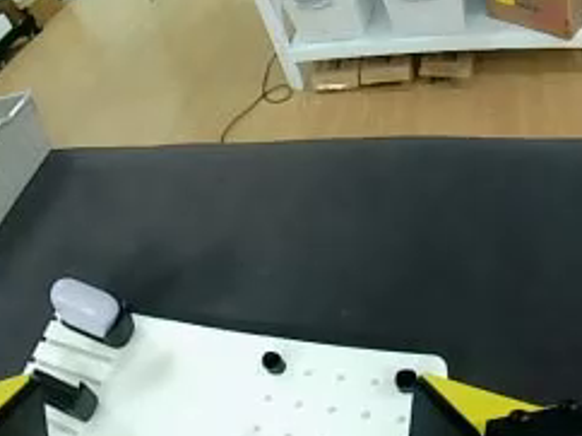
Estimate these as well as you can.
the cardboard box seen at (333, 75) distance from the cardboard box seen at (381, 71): 7.1 inches
